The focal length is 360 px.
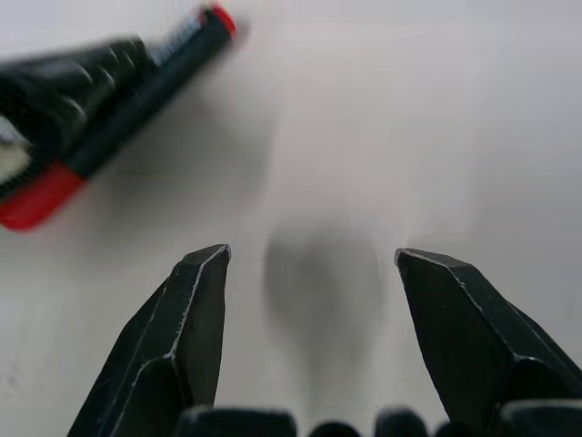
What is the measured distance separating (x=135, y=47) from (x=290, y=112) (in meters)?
0.061

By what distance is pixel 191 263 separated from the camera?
7.6cm

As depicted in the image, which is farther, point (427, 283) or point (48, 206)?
point (48, 206)

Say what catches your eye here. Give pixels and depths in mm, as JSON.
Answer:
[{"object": "red marker", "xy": [149, 87], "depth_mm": 127}]

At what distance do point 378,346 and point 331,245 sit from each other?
0.035m

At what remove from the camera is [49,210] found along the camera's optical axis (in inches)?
4.61

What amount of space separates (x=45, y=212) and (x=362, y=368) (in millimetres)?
113

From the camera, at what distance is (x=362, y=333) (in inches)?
4.36

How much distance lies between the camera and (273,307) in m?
0.117

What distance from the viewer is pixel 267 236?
4.87 inches

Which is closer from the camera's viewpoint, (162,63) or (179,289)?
(179,289)

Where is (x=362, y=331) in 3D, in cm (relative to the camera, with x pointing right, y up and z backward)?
(2.3, -3.5, -11.1)

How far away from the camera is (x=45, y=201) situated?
0.377 ft

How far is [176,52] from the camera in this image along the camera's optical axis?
0.131 meters

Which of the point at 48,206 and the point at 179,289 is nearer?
the point at 179,289

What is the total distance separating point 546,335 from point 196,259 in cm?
6.9

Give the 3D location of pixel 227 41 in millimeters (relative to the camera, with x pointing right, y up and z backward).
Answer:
(-23, 70, -141)

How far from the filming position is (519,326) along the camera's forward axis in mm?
62
